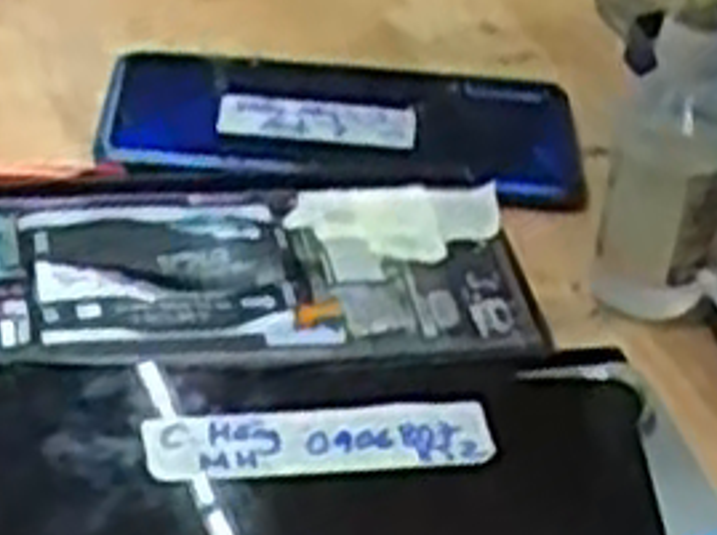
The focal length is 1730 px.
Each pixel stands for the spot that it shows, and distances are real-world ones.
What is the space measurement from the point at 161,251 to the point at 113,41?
0.503 feet

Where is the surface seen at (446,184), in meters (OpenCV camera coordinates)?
(0.026, -0.024, 0.510)

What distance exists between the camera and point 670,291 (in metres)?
0.488

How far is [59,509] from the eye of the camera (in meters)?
0.396

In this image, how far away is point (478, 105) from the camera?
22.32 inches

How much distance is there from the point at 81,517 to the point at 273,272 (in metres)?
0.106

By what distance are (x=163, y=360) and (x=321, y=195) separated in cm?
8.8

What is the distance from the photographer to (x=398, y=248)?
490 mm

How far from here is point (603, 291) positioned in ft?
1.647

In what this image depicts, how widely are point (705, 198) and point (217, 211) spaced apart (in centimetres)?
13.4

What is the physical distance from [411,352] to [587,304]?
2.75 inches

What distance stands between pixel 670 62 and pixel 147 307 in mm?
152

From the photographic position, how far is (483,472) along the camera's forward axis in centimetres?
41.6

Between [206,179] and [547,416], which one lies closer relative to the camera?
[547,416]

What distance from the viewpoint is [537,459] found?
1.375 ft

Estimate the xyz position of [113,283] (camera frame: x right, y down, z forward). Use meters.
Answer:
(-0.065, 0.004, 0.462)

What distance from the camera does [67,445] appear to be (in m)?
0.413

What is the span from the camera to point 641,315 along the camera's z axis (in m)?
0.494

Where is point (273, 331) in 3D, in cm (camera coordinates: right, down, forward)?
(-2.3, 1.7, 46.0)
